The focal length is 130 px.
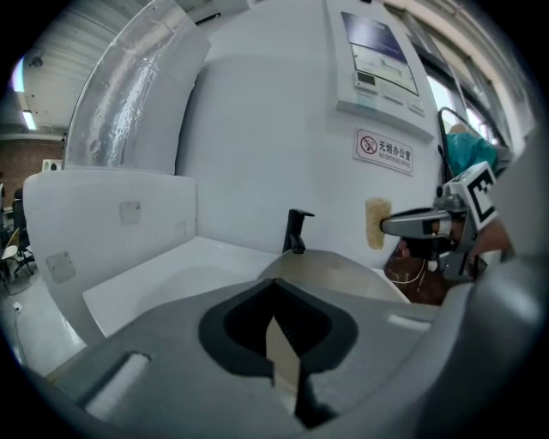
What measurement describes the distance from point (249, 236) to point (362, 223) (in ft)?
1.300

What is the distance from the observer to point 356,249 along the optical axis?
403 millimetres

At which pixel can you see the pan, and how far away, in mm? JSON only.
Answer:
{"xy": [343, 273], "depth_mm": 270}

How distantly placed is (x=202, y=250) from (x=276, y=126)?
1.587 feet

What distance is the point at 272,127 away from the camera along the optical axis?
1.278ft

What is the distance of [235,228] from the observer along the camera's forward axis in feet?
1.502

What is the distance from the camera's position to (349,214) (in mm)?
393

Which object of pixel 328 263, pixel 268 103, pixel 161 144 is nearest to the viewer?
pixel 328 263

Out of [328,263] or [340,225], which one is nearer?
[328,263]

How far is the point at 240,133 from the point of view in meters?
0.407

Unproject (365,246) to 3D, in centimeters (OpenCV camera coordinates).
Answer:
(32.7, 10.4, 39.6)

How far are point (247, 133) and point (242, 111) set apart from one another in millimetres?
102

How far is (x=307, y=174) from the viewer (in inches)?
15.62

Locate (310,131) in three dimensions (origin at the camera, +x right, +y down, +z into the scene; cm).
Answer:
(12.2, -28.4, 37.5)

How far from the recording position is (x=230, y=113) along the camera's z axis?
400 millimetres

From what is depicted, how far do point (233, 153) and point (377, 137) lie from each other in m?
0.515

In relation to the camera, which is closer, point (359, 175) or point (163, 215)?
point (163, 215)

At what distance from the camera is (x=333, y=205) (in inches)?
15.66
